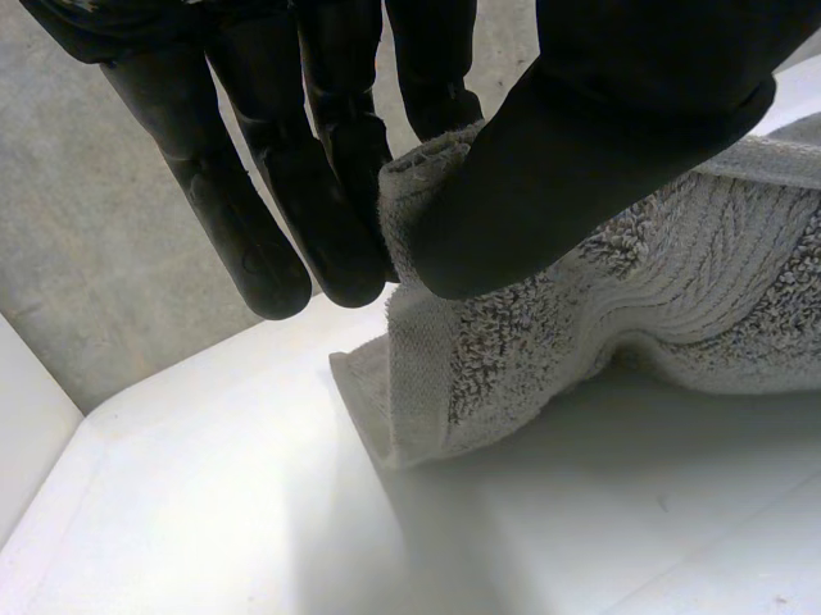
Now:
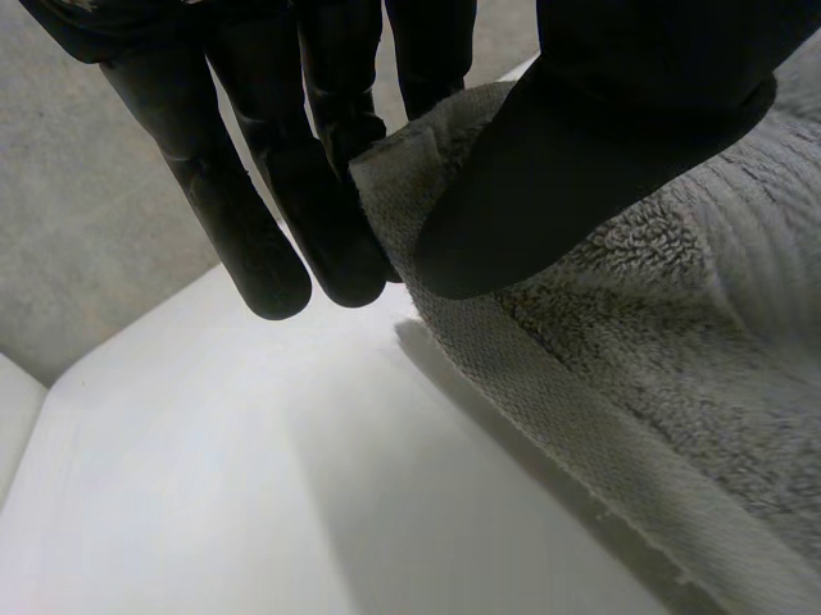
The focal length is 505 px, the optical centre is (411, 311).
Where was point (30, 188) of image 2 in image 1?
[110, 239]
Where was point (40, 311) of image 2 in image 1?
[93, 345]
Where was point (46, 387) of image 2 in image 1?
[83, 415]
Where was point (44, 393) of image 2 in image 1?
[79, 420]
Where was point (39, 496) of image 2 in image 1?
[54, 515]
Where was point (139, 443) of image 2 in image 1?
[151, 480]
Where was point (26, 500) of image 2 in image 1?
[42, 517]
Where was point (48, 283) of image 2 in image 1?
[106, 321]
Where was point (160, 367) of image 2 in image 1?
[186, 411]
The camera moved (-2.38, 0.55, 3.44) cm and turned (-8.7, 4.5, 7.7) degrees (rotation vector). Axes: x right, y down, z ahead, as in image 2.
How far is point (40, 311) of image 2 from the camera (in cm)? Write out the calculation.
Match in image 1: (93, 345)
Lens distortion: small
Without the rotation = (93, 345) rotated by (8.7, -4.5, -7.7) degrees = (39, 315)
Parallax in y = 315 - 311 = 4 px, too small to triangulate
Estimated depth ≈ 55.4 cm
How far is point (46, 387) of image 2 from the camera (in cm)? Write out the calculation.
Match in image 1: (83, 415)
Lens distortion: small
Without the rotation = (83, 415) rotated by (8.7, -4.5, -7.7) degrees = (46, 387)
Parallax in x = 46 - 46 = 0 px, too small to triangulate
Estimated depth ≈ 57.3 cm
